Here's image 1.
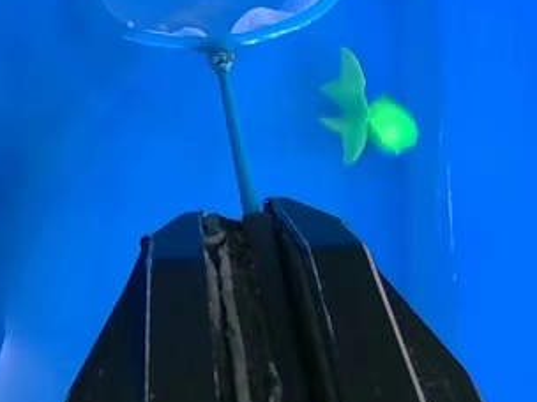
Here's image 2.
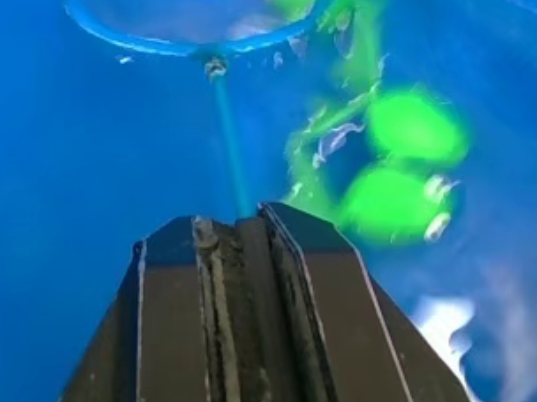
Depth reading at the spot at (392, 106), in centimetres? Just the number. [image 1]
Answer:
23.3
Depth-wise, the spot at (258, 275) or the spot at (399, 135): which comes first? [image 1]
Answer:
spot at (258, 275)
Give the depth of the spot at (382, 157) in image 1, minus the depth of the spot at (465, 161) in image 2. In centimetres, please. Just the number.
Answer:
7.9
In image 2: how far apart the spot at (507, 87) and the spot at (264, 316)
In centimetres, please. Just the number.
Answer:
11.7
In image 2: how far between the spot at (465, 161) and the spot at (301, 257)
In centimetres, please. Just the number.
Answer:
9.1
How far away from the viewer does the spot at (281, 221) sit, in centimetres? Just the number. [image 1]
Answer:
8.1
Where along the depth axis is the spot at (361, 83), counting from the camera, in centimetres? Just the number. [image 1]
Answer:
23.1
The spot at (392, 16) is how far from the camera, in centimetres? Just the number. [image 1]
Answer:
24.9
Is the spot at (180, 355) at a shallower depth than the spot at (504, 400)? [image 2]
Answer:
Yes
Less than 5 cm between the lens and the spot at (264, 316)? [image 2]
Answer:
No
